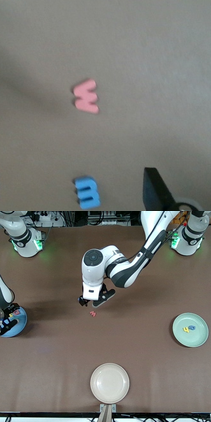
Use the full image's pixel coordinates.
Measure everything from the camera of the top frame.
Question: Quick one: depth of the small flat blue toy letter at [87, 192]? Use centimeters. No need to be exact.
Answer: Approximately 28cm

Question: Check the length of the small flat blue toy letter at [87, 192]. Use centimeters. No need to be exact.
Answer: Approximately 4cm

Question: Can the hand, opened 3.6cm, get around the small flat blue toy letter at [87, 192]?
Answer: Yes

